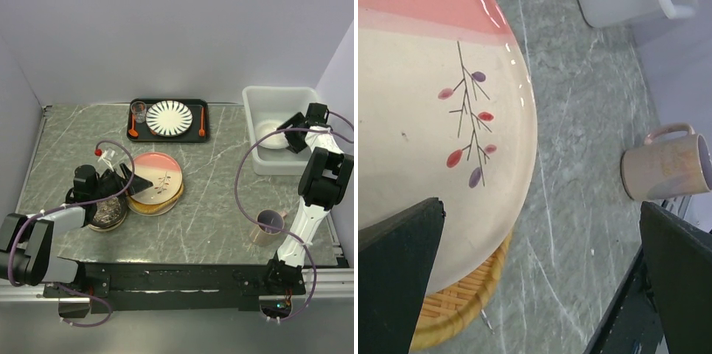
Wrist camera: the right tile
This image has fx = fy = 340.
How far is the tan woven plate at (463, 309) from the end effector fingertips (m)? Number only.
0.095

